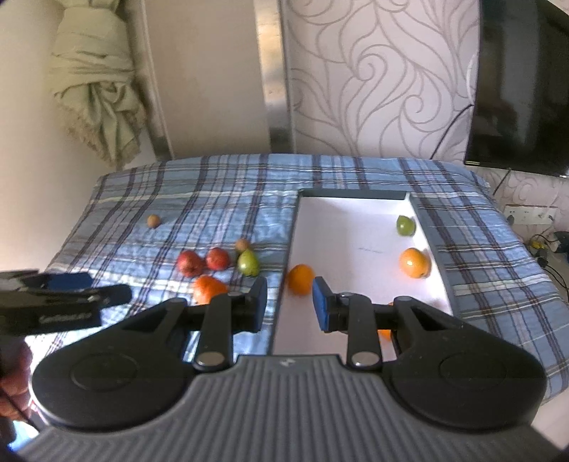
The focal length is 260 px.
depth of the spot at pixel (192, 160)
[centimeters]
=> Around 53.8 cm.
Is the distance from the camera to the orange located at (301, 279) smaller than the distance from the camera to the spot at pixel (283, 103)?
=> Yep.
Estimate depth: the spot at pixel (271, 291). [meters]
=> 0.297 m from the camera.
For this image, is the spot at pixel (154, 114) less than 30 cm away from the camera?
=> Nope.
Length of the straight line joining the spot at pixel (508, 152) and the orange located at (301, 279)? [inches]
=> 26.6 in
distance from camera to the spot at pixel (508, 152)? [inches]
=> Around 20.2 in.
